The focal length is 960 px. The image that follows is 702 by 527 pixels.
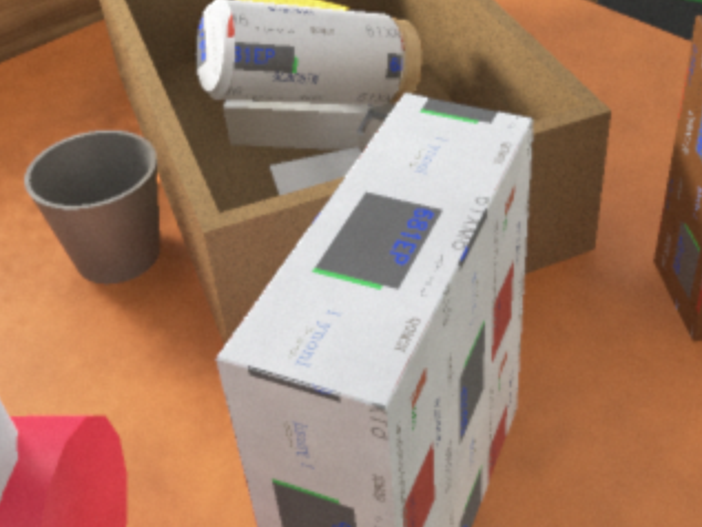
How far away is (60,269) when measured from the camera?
0.69m

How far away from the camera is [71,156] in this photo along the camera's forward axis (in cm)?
67.6

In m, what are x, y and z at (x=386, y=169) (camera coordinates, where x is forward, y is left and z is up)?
(0.407, -0.015, 0.040)

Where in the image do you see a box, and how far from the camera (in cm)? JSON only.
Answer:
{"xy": [386, 384], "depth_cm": 32.4}

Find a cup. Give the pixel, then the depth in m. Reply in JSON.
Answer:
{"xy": [109, 226], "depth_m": 0.635}

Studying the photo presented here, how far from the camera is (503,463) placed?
1.797 feet

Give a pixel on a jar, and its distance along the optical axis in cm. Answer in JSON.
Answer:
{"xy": [306, 54], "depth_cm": 65.9}

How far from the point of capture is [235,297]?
1.861ft

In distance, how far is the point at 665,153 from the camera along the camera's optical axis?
2.416ft

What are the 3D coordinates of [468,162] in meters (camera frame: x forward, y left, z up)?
(0.406, -0.050, 0.043)

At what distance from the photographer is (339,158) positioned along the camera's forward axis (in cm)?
74.8

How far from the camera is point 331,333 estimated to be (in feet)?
1.12

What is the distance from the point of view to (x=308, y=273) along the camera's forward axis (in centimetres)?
36.5

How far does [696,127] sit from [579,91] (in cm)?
8.7
